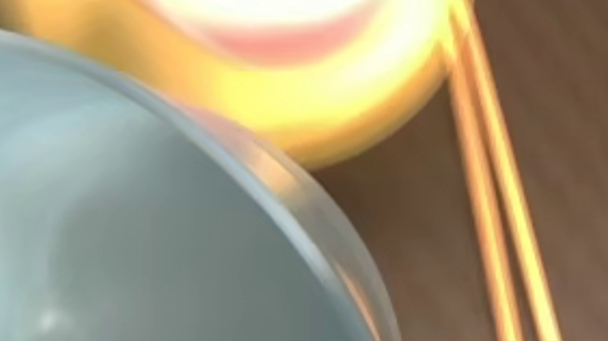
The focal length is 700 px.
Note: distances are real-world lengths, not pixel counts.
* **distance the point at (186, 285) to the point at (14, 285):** 33 millimetres
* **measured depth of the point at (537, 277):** 270 millimetres
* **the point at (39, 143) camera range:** 130 millimetres
